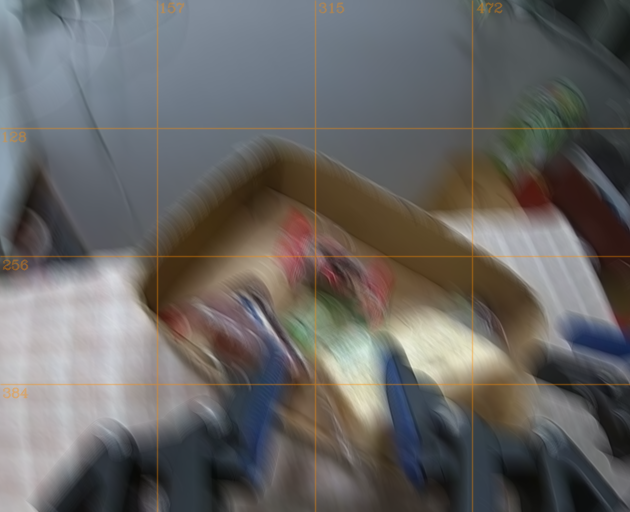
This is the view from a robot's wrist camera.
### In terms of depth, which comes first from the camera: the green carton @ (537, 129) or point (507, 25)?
Point (507, 25)

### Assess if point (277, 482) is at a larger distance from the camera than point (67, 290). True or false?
False

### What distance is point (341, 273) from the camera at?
24.3 centimetres

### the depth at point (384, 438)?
15.2 centimetres

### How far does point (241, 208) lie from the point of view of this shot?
27.8 centimetres

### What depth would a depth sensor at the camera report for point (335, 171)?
25.9 centimetres

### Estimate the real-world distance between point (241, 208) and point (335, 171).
8.4 centimetres

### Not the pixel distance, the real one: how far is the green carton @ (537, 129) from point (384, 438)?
84.2 centimetres

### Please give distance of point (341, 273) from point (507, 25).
64.2 centimetres

